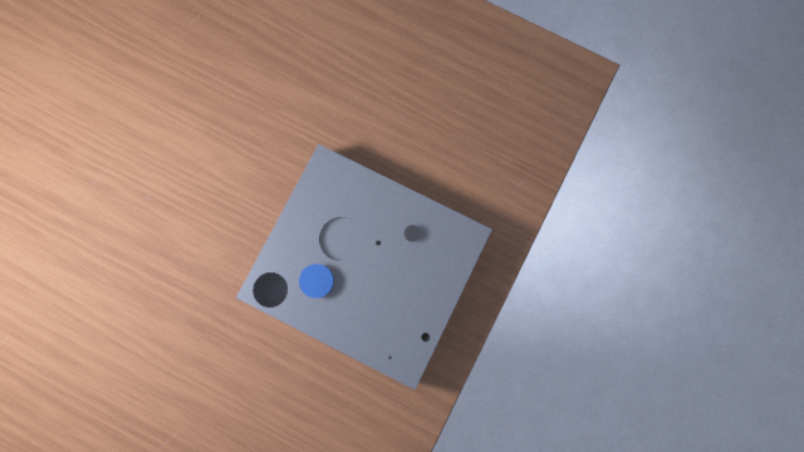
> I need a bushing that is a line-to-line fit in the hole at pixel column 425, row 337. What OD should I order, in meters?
0.010
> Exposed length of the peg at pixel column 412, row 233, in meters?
0.007
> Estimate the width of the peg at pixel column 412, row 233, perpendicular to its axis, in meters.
0.018
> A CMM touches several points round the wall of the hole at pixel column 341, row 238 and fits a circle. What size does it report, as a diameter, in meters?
0.049
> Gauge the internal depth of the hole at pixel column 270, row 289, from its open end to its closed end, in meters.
0.033
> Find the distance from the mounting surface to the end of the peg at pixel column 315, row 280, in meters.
0.010
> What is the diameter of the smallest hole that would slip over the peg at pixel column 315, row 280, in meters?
0.036
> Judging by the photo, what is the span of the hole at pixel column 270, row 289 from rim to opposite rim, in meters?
0.038
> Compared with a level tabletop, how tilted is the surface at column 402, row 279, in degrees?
0
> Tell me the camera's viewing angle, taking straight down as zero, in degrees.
7
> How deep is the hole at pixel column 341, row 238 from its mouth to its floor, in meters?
0.005
